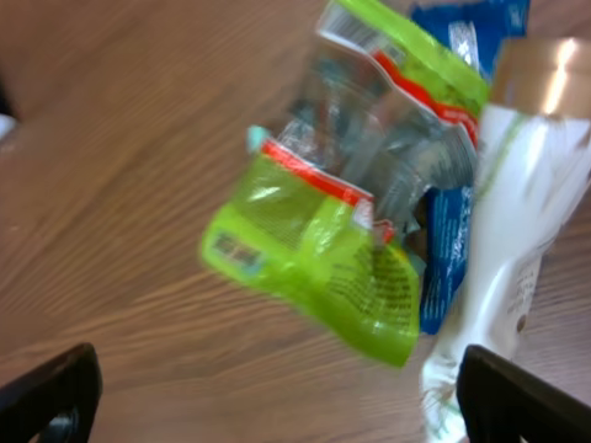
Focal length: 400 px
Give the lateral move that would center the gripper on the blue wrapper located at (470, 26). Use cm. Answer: Right: 9.6 cm.
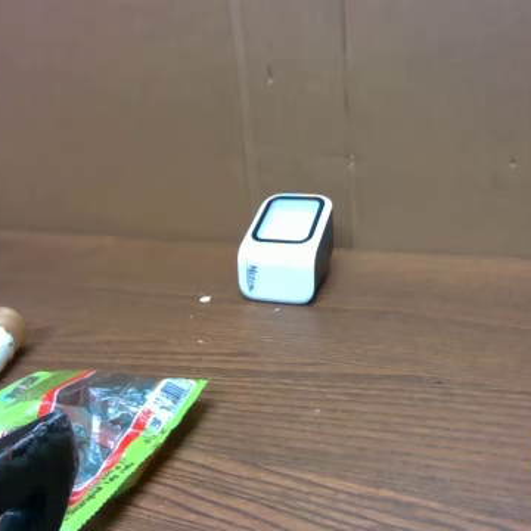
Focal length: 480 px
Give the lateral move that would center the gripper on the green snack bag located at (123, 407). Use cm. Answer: Left: 13.5 cm.
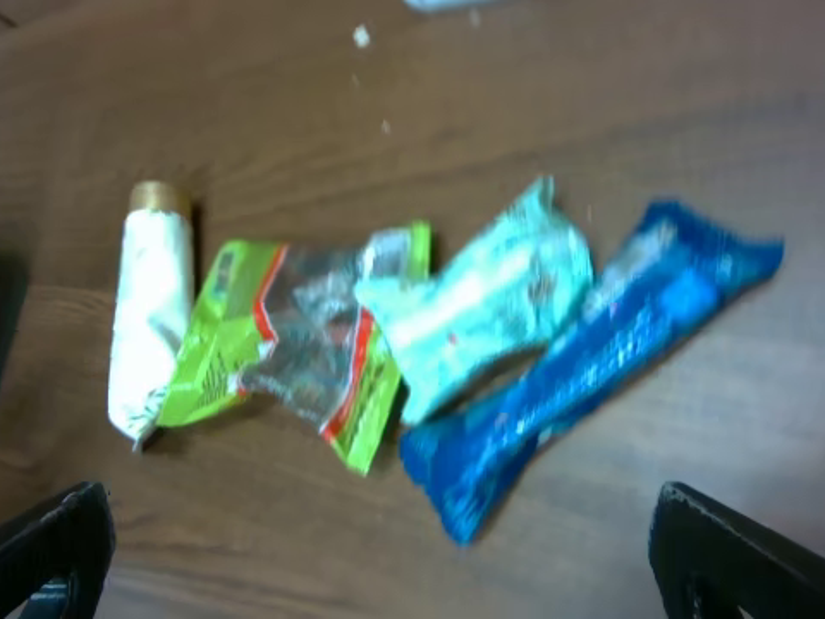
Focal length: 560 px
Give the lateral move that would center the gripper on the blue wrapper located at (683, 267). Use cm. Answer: Right: 12.7 cm.
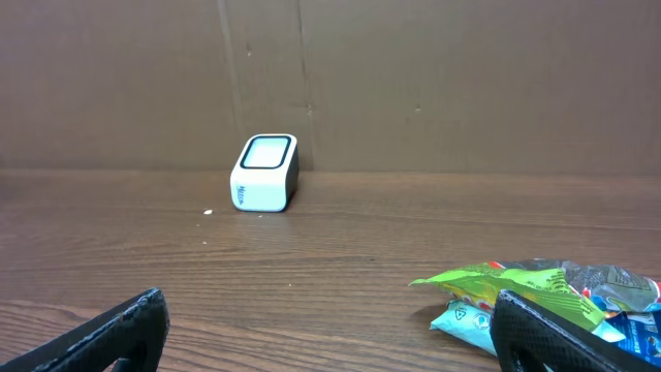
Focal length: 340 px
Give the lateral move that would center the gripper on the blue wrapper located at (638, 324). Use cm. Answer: Right: 22.3 cm.
